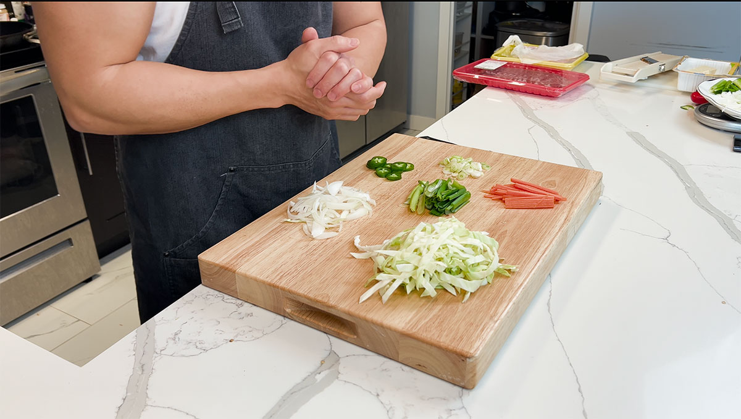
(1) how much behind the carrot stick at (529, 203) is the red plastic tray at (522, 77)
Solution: 67 centimeters
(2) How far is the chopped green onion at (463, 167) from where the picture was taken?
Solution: 137 centimeters
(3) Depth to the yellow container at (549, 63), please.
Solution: 197 centimeters
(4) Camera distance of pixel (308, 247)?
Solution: 116 centimeters
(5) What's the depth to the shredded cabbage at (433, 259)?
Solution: 107 centimeters
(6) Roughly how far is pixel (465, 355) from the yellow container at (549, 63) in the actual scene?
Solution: 115 centimeters
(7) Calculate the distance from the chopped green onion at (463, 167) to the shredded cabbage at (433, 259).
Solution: 33 centimeters
